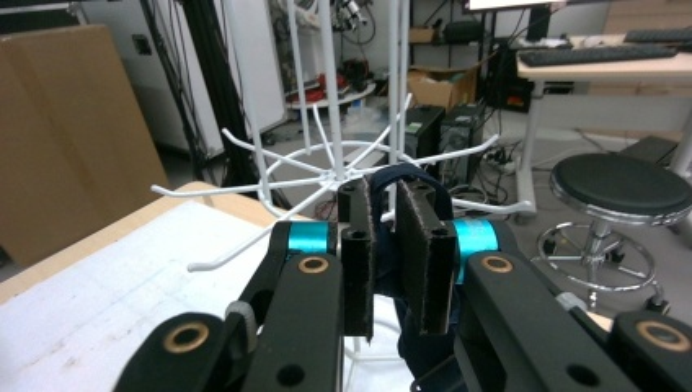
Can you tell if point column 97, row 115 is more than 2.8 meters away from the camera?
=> nope
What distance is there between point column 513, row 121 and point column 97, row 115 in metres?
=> 2.45 meters
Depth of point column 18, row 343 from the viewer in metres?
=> 0.39 meters
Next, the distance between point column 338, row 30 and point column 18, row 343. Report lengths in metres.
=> 2.89 meters
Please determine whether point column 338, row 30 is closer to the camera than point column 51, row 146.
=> nope
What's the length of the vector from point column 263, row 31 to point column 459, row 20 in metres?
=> 1.48 meters
